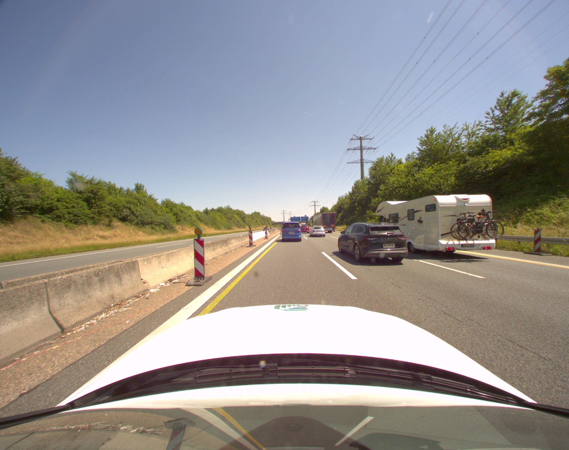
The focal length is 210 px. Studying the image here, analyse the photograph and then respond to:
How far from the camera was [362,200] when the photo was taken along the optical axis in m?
57.5

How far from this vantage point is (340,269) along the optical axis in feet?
24.1

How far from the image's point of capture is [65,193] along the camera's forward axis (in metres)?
28.0

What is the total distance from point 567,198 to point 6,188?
45476 millimetres

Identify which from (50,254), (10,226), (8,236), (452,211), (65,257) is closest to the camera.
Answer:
(452,211)

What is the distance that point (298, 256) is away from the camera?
10435mm

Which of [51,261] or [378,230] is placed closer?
[378,230]

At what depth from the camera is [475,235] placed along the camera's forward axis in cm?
814

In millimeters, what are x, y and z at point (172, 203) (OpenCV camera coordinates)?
(-34767, -6086, 63898)

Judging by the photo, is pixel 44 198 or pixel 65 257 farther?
pixel 44 198

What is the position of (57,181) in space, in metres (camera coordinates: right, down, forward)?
(-29.09, -5.28, 26.81)

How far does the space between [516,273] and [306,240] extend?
54.0ft

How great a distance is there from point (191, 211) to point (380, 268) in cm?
6881

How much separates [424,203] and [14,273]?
19.1 metres

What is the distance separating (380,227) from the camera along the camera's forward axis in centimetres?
807

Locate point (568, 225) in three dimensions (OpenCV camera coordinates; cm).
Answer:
(1544, 10, 1173)

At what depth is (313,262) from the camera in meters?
8.62

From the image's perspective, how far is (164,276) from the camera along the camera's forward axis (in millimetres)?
6036

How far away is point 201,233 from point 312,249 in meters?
43.7

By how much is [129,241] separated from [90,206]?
918 centimetres

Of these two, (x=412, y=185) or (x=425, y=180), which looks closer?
(x=425, y=180)

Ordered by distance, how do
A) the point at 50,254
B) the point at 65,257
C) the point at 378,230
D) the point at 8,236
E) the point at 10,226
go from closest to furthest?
1. the point at 378,230
2. the point at 65,257
3. the point at 50,254
4. the point at 8,236
5. the point at 10,226

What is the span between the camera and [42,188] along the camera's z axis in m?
25.1
